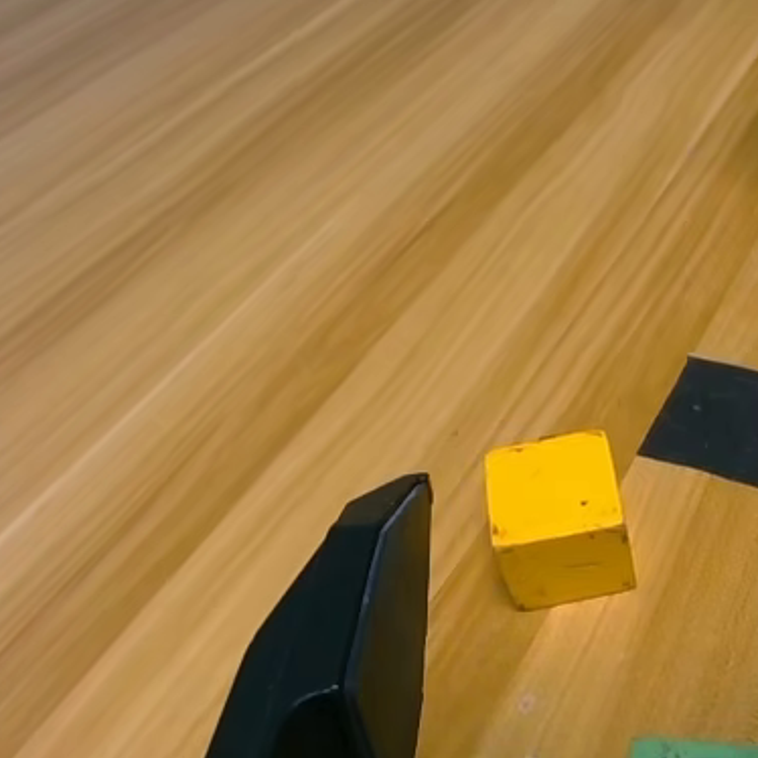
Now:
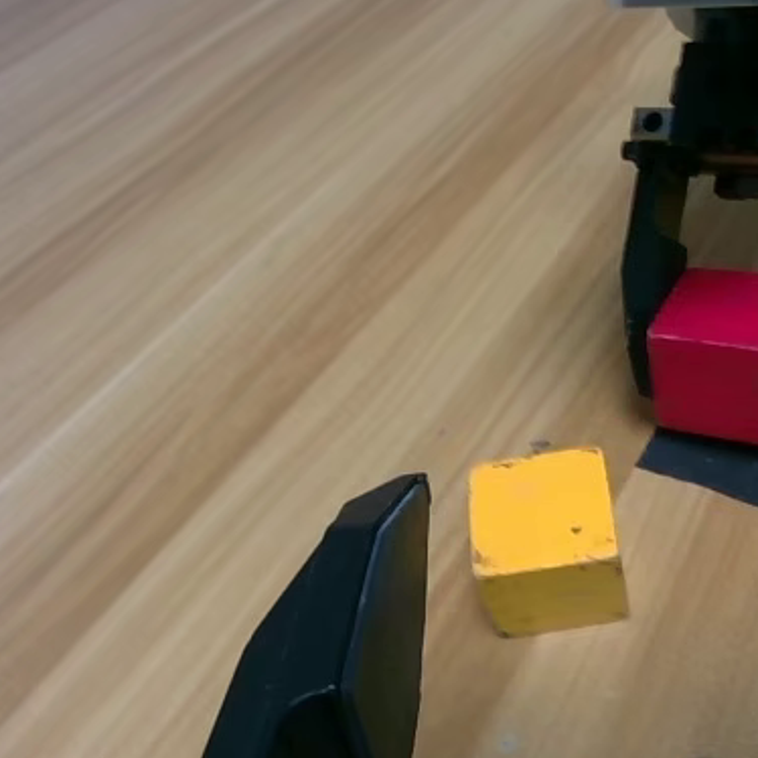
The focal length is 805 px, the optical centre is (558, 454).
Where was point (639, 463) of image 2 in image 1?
[640, 451]
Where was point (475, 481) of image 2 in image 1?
[490, 464]
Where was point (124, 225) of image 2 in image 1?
[153, 256]
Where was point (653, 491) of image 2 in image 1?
[654, 474]
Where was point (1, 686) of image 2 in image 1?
[55, 671]
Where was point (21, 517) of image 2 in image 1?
[67, 521]
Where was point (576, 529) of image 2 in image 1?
[584, 503]
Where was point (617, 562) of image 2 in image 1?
[623, 531]
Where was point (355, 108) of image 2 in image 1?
[365, 143]
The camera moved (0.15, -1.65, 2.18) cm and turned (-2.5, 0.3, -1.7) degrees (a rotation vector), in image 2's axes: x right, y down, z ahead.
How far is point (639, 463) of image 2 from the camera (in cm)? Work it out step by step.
In image 1: (640, 451)
Lens distortion: small
With the camera's turn undone = (640, 451) rotated by (2.5, -0.3, 1.7) degrees = (636, 418)
Parallax in y = 418 - 463 = -45 px
Pixels from centre = 418 - 454 = -36 px
Depth = (focal length * move down - pixels from centre * move ahead) / parallax = (805 * (-1.65) - (-36) * 2.18) / (-45) = (-1328.25 - (-78.48)) / (-45) = -1249.77 / (-45) = 27.8 cm
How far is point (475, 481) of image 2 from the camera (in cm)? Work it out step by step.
In image 1: (490, 464)
Lens distortion: small
With the camera's turn undone = (490, 464) rotated by (2.5, -0.3, 1.7) degrees = (486, 427)
Parallax in y = 427 - 481 = -54 px
Pixels from centre = 427 - 454 = -27 px
Depth = (focal length * move down - pixels from centre * move ahead) / parallax = (805 * (-1.65) - (-27) * 2.18) / (-54) = (-1328.25 - (-58.86)) / (-54) = -1269.39 / (-54) = 23.5 cm
